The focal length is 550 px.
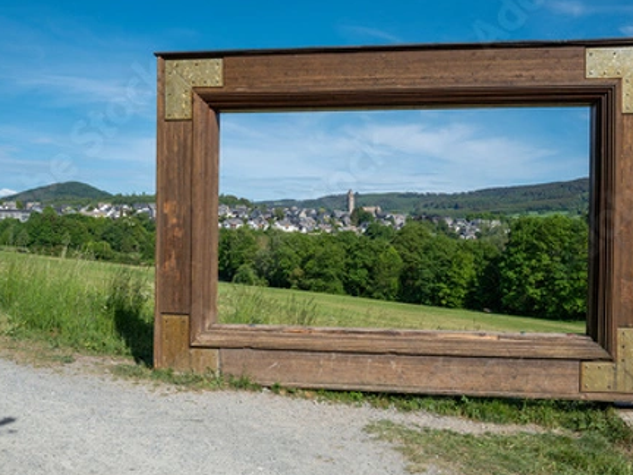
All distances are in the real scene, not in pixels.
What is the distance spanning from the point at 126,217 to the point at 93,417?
5415mm

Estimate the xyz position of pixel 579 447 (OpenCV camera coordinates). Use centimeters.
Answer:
(193, 154, 405)

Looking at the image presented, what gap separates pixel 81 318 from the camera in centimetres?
722

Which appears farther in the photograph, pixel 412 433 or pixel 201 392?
pixel 201 392

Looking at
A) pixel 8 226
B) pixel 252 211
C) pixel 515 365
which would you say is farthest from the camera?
pixel 8 226

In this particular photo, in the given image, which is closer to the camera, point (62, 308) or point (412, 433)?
point (412, 433)

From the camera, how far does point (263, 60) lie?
531 cm

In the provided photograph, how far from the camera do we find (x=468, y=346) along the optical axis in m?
5.00

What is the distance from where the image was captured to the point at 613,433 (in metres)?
4.44

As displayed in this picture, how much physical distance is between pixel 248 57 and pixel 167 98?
89 centimetres

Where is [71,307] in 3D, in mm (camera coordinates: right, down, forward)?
(-3378, 958, 7586)

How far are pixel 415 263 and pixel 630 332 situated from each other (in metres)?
4.04

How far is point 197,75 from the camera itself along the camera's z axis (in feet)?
17.6

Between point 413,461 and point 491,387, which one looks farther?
point 491,387

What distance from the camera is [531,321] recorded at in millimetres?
7743

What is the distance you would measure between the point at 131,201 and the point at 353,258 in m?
3.94

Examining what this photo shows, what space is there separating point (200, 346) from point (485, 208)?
3.96m

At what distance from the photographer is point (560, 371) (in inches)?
193

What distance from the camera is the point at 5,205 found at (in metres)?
13.0

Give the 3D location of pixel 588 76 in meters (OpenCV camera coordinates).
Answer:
(2.40, -1.42, 4.90)

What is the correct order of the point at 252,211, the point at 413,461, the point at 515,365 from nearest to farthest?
the point at 413,461, the point at 515,365, the point at 252,211

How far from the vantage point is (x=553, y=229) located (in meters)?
7.97

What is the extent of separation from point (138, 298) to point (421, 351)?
4.47 m
